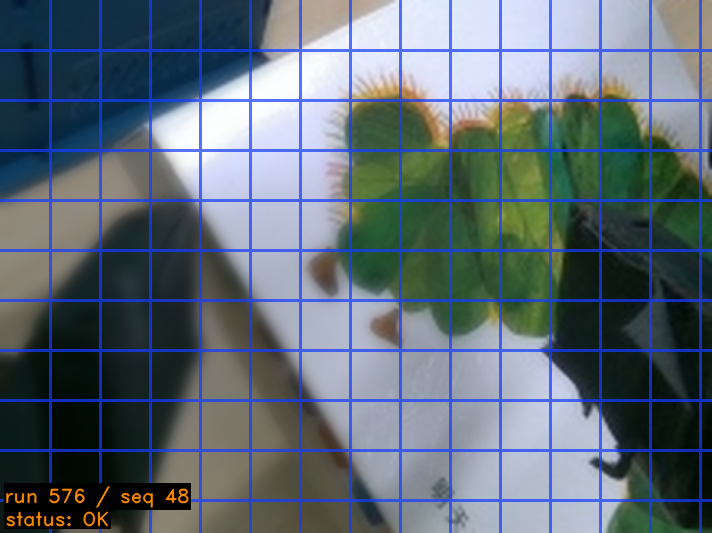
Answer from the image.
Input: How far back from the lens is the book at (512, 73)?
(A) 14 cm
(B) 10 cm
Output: A
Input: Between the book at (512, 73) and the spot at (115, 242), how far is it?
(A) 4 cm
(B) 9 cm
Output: B
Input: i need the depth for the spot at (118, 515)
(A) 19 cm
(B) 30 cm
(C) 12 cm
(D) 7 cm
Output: D
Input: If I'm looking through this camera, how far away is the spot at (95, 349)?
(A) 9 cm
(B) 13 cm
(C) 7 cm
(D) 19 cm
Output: C
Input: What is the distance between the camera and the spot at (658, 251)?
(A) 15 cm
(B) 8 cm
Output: B
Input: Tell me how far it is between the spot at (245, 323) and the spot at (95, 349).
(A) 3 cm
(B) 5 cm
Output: B
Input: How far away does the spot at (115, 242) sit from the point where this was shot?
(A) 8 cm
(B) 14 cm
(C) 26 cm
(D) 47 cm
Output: A
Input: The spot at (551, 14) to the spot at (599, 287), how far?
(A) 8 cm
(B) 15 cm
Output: A
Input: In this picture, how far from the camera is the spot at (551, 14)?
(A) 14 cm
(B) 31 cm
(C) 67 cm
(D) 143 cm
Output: A
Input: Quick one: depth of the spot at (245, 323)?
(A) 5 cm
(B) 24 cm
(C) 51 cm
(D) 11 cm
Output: D
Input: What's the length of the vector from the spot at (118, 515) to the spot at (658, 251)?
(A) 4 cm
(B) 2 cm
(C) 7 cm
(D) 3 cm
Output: C
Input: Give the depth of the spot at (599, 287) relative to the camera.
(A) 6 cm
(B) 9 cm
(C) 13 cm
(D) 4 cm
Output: B
